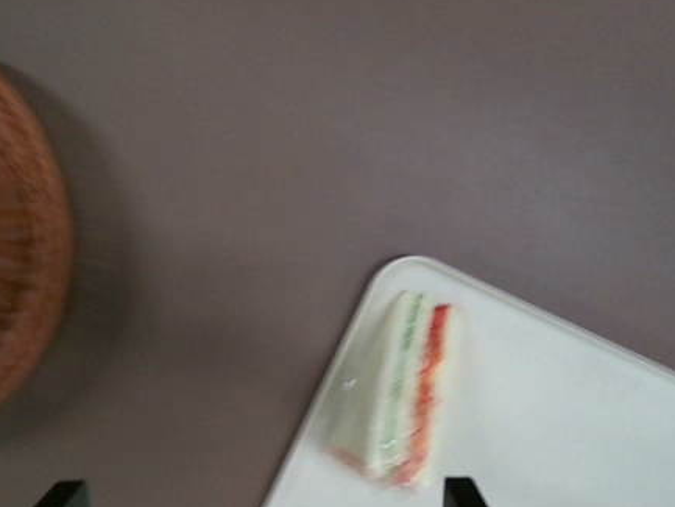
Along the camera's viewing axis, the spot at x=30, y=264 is four hundred twenty-four millimetres out.
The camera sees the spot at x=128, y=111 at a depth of four hundred thirty-nine millimetres.
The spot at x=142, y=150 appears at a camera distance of four hundred forty-one millimetres.
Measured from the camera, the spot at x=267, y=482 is four hundred fifty-nine millimetres away.
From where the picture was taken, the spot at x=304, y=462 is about four hundred fifty-four millimetres away.
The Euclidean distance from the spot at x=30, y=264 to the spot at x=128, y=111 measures one hundred twenty-nine millimetres.
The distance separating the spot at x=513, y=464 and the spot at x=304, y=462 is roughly one hundred sixty-two millimetres.
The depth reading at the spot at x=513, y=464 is four hundred sixty millimetres.
